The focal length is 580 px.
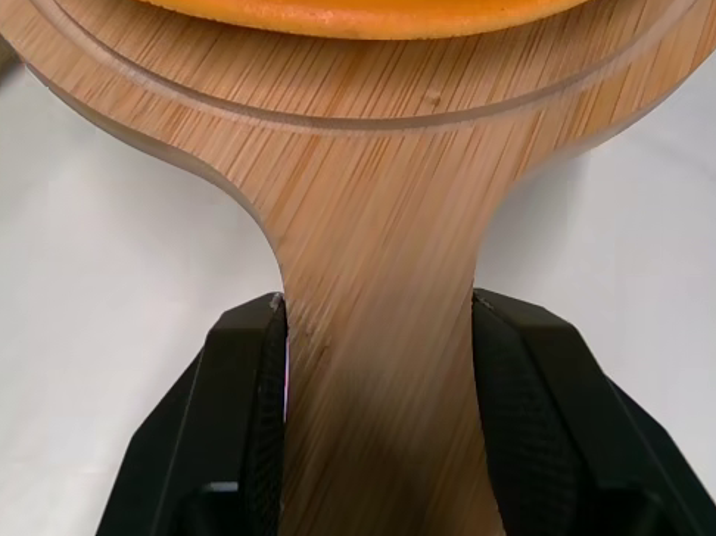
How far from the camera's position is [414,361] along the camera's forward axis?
0.312ft

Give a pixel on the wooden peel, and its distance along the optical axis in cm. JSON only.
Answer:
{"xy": [376, 195], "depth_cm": 10.4}

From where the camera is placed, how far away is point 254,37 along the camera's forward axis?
11.0 cm

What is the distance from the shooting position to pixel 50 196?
0.669ft

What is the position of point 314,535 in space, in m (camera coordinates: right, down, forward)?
(-0.007, 0.039, 0.085)

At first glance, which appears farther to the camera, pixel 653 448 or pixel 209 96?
pixel 209 96

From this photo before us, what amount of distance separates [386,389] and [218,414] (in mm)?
35

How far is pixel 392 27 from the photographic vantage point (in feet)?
0.311

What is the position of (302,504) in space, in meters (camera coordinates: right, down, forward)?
(-0.008, 0.035, 0.086)

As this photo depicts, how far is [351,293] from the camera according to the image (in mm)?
98

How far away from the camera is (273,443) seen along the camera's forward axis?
0.075 m

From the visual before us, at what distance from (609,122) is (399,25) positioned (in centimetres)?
4.6

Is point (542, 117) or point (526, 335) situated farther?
point (542, 117)

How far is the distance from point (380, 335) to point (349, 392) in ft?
0.035

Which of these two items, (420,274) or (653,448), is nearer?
(653,448)

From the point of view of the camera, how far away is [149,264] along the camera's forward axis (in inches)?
7.99

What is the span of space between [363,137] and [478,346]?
43 millimetres

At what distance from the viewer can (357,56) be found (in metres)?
0.109
